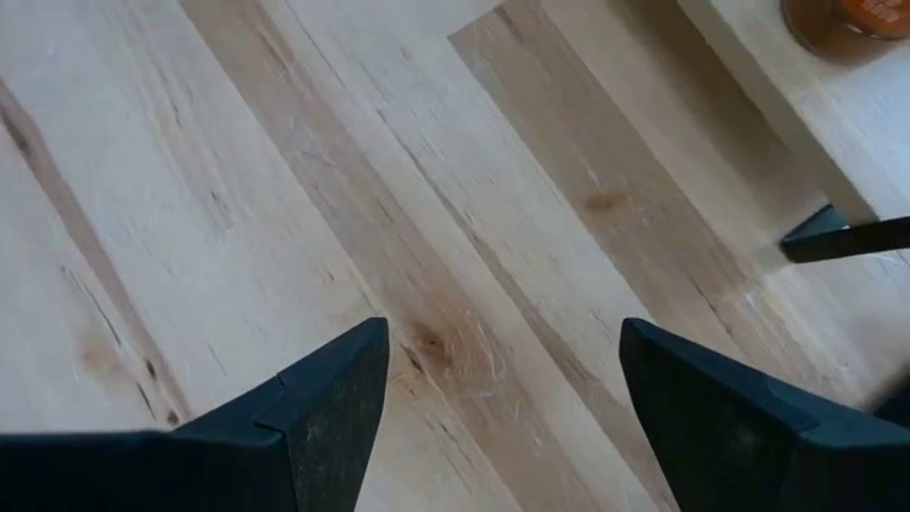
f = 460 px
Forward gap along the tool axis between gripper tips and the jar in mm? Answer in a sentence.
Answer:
Along where the gripper points, the separation between its tips and the jar is 63 millimeters.
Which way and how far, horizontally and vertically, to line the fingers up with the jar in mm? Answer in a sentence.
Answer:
Depth aside, aligning with the jar needs a move of 109 millimeters to the right and 73 millimeters up.
